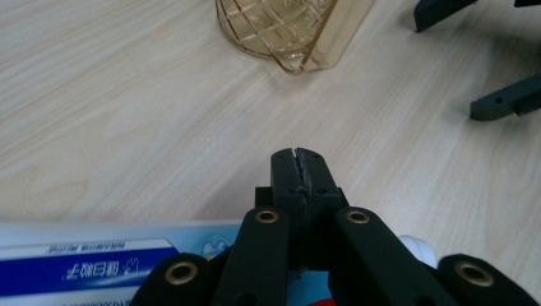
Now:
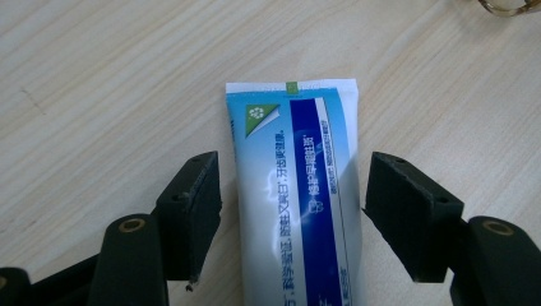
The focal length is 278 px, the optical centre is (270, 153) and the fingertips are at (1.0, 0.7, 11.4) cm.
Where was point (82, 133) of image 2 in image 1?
out of view
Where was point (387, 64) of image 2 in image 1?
[198, 119]
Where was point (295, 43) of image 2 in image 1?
[108, 105]
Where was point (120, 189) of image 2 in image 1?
out of view
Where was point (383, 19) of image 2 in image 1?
[199, 80]
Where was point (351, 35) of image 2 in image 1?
[166, 94]
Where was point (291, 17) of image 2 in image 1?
[108, 81]
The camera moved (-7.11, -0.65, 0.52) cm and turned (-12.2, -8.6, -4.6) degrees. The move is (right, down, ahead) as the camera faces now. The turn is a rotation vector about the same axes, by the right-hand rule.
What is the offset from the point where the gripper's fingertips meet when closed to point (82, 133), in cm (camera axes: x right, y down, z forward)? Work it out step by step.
In image 1: out of view, so can't triangulate
Estimated depth ~ 12.6 cm
Right of the camera = (x - centre x) * depth / focal length = (82 - 270) * 12.6 / 278 = -8.5 cm
Down from the camera = (y - centre y) * depth / focal length = (133 - 153) * 12.6 / 278 = -0.9 cm
Offset = (right, down, depth) - fingertips = (-8.5, -0.9, 12.6) - (1.0, 0.7, 11.4) = (-9.5, -1.6, 1.2) cm
If I closed now, would that point be between the fingertips? no
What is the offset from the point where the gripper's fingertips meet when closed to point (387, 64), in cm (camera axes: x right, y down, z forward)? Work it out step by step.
In image 1: (198, 119)
Lens distortion: small
Corrected for the turn = (198, 119) rotated by (12.2, 8.6, 4.6) degrees = (244, 54)
Disparity in x = 244 - 387 = -143 px
Pixels from centre = 244 - 270 = -26 px
Depth = (focal length * move right - pixels from centre * move ahead) / disparity = (278 * (-7.11) - (-26) * 0.52) / (-143) = (-1976.58 - (-13.52)) / (-143) = -1963.06 / (-143) = 13.7 cm
Right of the camera = (x - centre x) * depth / focal length = (387 - 270) * 13.7 / 278 = 5.8 cm
Down from the camera = (y - centre y) * depth / focal length = (64 - 153) * 13.7 / 278 = -4.4 cm
Offset = (right, down, depth) - fingertips = (5.8, -4.4, 13.7) - (1.0, 0.7, 11.4) = (4.8, -5.1, 2.3) cm
If I closed now, would that point be between the fingertips? no
